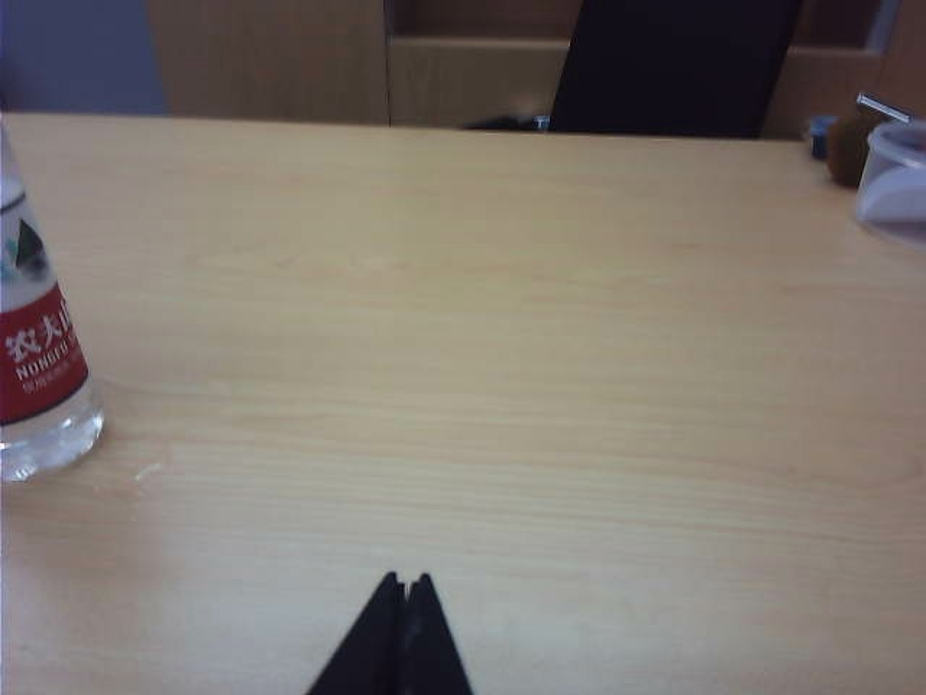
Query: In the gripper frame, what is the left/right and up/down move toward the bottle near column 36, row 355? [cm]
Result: 18.0 cm left, then 6.9 cm down
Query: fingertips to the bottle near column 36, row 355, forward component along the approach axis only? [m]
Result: 0.172 m
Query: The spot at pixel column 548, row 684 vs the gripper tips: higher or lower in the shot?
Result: lower
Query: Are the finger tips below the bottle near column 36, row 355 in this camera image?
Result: yes
